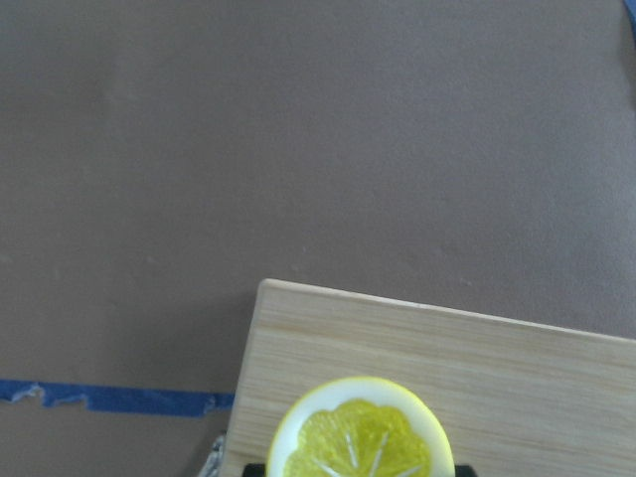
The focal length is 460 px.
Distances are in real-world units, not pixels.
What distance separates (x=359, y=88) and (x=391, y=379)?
139mm

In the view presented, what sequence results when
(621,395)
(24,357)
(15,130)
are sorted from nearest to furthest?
(621,395) < (24,357) < (15,130)

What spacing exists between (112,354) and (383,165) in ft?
0.483

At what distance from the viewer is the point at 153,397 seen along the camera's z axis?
0.192 metres

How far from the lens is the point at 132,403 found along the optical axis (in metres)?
0.192

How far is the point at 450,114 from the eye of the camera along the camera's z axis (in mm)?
223

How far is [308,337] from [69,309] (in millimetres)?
110

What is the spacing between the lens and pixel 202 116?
0.747ft

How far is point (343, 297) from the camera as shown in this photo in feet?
0.601

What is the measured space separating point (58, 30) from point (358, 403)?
248 millimetres

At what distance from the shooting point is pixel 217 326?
199 millimetres

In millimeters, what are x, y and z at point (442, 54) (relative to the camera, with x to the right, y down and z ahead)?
(62, -93, 232)

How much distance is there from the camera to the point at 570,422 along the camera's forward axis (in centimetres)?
16.8

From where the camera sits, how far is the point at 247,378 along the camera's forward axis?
17.6 centimetres

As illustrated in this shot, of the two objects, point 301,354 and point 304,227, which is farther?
point 304,227

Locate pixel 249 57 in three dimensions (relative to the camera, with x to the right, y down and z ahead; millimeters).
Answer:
(-36, -92, 236)

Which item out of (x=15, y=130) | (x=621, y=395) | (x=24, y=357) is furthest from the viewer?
(x=15, y=130)

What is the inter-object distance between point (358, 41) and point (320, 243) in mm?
109

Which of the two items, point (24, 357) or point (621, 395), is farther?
point (24, 357)

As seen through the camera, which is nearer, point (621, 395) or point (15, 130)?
point (621, 395)

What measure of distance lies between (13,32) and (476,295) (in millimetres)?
273

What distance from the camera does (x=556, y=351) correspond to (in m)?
0.175

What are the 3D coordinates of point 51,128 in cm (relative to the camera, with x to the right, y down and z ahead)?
(-13.4, -5.4, 22.9)
